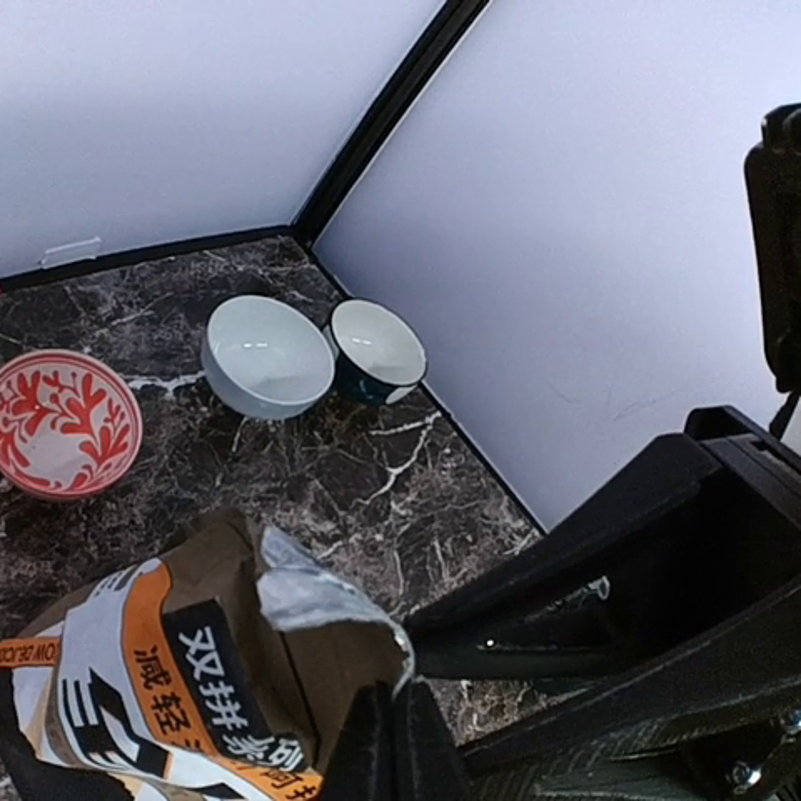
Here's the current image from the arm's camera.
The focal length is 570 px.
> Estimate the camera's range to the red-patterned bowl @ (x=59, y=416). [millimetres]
around 378 mm
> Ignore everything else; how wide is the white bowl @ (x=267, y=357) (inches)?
around 4.5 in
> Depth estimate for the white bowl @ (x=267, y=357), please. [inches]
around 20.3 in
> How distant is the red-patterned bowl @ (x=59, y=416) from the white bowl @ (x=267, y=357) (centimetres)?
around 19.8 cm
